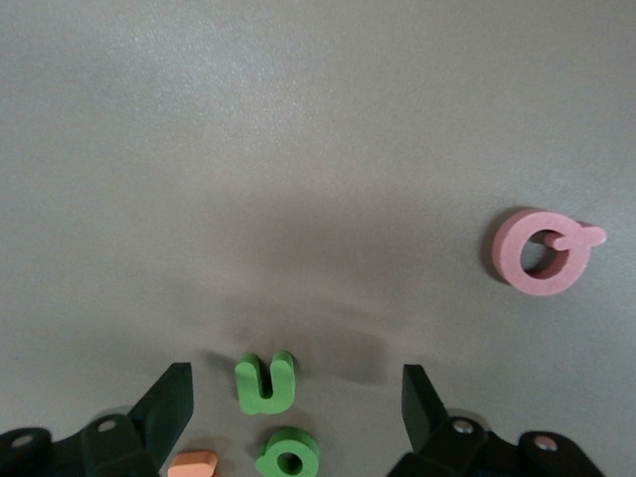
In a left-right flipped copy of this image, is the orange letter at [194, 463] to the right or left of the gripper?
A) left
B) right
B
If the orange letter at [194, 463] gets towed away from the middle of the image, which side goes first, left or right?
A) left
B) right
A
